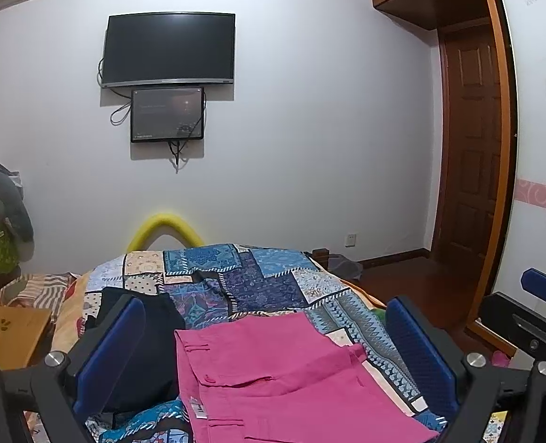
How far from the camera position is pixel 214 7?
4.428ft

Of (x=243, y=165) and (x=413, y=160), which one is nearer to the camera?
(x=243, y=165)

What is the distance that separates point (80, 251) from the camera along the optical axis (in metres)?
1.460

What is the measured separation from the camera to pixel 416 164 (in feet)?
7.031

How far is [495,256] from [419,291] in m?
0.768

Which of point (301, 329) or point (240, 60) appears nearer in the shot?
point (301, 329)

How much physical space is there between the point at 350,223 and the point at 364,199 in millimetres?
203

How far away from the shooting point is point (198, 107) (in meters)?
1.428

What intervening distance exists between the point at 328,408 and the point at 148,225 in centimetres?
142.8

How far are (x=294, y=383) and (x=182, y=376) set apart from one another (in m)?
0.192

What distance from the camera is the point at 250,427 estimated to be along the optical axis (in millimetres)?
305

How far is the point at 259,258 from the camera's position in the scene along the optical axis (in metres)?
0.968

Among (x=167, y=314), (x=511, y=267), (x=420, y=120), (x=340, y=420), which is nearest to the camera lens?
(x=340, y=420)

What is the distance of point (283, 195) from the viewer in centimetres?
180.8

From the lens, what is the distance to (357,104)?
71.73 inches

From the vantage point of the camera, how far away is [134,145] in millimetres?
1436

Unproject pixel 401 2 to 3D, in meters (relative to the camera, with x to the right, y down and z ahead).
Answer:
(0.938, -1.562, 1.473)

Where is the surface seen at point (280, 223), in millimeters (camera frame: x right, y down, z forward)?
(50, 10, 1851)

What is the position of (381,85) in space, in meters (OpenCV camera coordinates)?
(0.802, -0.989, 1.850)

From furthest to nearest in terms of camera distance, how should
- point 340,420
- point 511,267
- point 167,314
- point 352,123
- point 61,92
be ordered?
point 352,123
point 61,92
point 511,267
point 167,314
point 340,420

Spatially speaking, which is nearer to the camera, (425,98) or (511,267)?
(511,267)

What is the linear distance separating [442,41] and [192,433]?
9.286ft

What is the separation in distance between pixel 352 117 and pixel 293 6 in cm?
86.2
